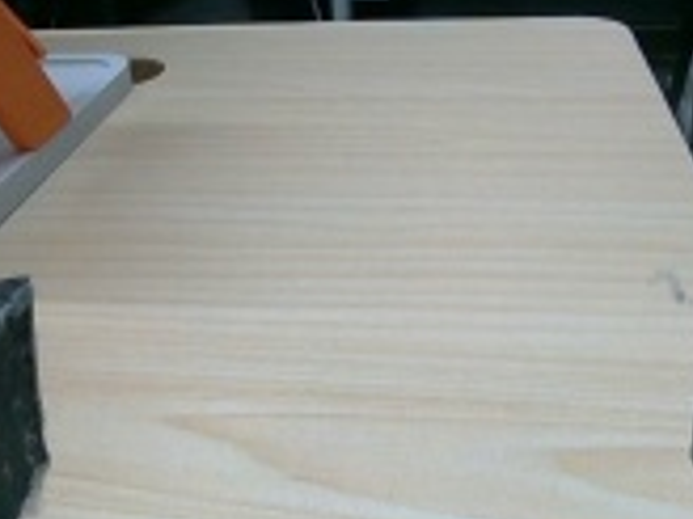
more remote of point <652, 196> and point <234, 386>: Point <652, 196>.
point <2, 48> distance from point <657, 183>: 22.4cm.
point <652, 196> distance from point <192, 61>: 24.8cm.
point <264, 78> vs point <657, 183> closest: Point <657, 183>.
estimated 3D distance, point <179, 259> to point <234, 386>: 6.8cm.
range to point <2, 48>: 30.3cm.
point <192, 61> depth value: 45.9cm.
sensor-to-point <179, 259> distance: 27.9cm.
